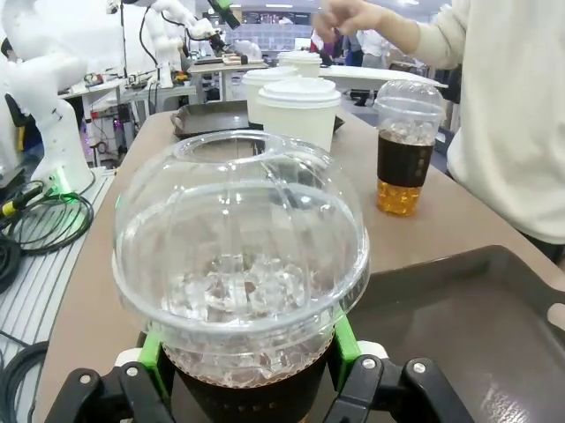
Point (47,157) and point (389,146): which of them is farther from the lens? -> point (47,157)
If you measured straight from point (389,146) to point (186,18) with a ruler, what would you get? -> 241.1 cm
From where this photo was taken, how far away is point (208,359)? -> 9.0 cm
Which one is deeper in the image, point (112,293) or point (186,18)? -> point (186,18)
Please report the distance between the lens and point (376,254). -> 34.7 cm
Roughly how far is point (47,157) from point (181,348) in the actual scene? -> 85.9 cm
If I'm looking through this camera, how far away is point (181,348)? -> 8.6 cm
how far away is point (376,254) from point (112,293) -> 28.5 cm
